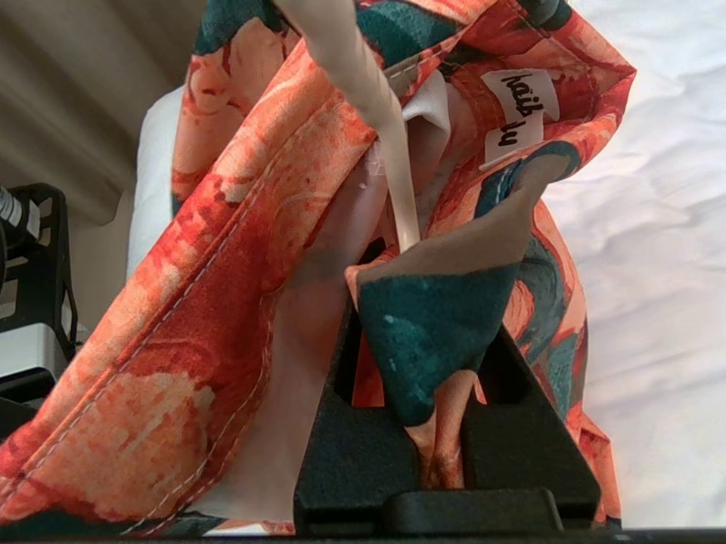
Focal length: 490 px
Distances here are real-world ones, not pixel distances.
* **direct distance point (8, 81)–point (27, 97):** 0.2 feet
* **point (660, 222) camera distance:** 1.3 feet
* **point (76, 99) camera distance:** 4.4 feet
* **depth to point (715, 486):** 1.0 feet
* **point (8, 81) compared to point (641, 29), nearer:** point (641, 29)
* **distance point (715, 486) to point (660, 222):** 0.7 feet
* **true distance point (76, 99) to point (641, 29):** 4.5 feet
